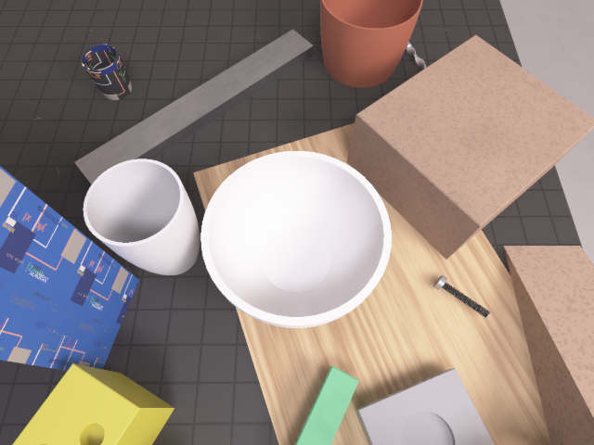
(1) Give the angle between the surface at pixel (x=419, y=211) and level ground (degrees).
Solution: Roughly 90 deg
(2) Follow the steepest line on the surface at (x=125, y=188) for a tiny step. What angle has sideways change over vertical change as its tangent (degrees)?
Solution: Roughly 2 deg
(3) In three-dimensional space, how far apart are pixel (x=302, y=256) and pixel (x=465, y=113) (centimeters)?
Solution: Roughly 16 centimeters
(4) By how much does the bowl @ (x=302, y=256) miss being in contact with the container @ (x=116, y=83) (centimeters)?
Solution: Roughly 17 centimeters
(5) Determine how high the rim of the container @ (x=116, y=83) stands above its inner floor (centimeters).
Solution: Roughly 3 centimeters
